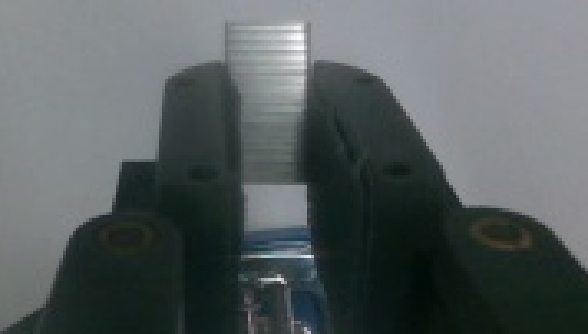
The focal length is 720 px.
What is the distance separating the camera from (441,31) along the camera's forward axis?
0.192 m

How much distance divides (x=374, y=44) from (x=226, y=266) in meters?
0.125

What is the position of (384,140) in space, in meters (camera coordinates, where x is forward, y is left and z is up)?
(0.085, -0.010, 0.003)

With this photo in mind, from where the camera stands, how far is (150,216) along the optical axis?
0.074 metres

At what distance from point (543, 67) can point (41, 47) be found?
13.2cm

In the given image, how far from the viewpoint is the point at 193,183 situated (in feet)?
0.252

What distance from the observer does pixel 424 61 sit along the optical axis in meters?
0.191

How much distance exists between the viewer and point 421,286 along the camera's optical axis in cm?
7.9

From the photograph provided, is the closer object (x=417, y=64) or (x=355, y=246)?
(x=355, y=246)

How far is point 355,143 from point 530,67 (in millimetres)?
123

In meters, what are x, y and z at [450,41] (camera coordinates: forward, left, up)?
(0.192, -0.041, 0.033)

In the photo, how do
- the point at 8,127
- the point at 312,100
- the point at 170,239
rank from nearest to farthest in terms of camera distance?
the point at 170,239 → the point at 312,100 → the point at 8,127

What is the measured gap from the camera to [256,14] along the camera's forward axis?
188 mm

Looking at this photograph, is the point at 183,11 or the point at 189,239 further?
the point at 183,11

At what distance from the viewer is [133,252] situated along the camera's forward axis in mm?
68

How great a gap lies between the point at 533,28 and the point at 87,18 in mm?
118

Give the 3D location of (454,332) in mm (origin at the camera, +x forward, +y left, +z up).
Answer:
(73, -15, -15)

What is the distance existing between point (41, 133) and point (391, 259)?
129mm

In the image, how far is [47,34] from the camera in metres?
0.183

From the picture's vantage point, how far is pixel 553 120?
193 millimetres

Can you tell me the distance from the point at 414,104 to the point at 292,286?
0.058 meters

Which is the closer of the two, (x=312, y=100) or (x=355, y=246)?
(x=355, y=246)

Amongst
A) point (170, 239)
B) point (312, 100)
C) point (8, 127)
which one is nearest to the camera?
point (170, 239)
